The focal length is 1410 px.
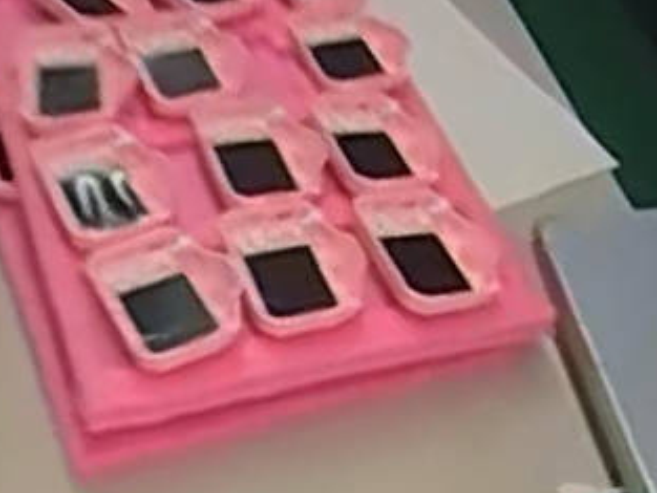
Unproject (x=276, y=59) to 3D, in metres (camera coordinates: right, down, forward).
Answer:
(-0.030, -0.110, 0.835)

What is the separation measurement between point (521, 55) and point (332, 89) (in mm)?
151

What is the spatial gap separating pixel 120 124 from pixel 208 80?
0.073m

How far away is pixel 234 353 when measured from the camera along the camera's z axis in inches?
25.69

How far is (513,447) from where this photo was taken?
683 millimetres

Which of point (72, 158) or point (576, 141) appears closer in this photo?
point (72, 158)

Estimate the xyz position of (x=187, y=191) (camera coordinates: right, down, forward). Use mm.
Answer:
(-72, -28, 736)

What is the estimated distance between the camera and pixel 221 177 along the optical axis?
737mm

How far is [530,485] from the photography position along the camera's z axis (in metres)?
0.669

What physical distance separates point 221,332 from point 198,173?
0.123 meters

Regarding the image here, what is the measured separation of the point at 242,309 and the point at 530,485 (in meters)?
0.162

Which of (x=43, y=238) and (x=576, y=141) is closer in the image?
(x=43, y=238)

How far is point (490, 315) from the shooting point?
664 mm

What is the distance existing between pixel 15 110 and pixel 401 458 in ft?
0.898

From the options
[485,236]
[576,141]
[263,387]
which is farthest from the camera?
[576,141]

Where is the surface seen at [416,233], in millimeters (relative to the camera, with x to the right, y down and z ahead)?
(45, -6, 717)

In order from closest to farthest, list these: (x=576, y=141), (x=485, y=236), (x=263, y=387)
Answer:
(x=263, y=387)
(x=485, y=236)
(x=576, y=141)

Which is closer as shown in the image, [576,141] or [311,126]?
[311,126]

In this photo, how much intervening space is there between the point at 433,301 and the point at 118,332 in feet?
0.483

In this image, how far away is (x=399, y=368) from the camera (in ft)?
2.180

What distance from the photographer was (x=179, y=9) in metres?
0.827

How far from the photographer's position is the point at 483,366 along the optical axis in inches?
28.11

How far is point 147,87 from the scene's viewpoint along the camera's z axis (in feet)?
2.563
